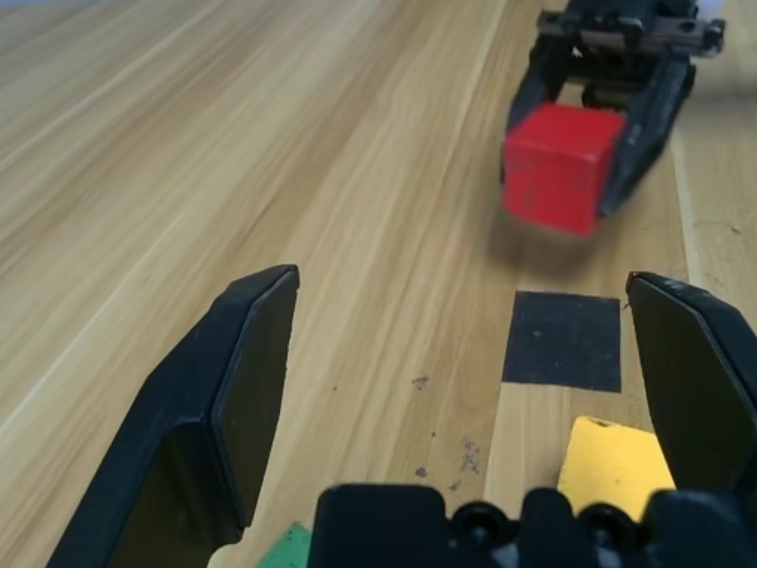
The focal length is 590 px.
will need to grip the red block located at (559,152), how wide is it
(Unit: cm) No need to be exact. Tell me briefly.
About 4 cm across.

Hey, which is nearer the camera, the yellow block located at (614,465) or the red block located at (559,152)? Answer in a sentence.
It's the yellow block.

